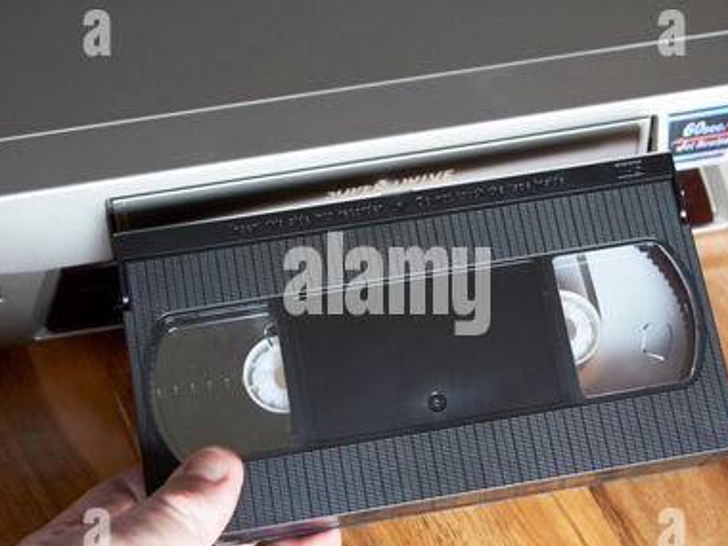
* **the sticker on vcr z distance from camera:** 49.7 centimetres
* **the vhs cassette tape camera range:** 49.6 centimetres
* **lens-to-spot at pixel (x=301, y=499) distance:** 47.7 centimetres
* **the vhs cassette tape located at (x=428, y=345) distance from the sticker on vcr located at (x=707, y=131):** 11.6 centimetres
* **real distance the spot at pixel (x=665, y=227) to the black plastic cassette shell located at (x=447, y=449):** 10.3 centimetres
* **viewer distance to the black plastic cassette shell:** 48.1 centimetres
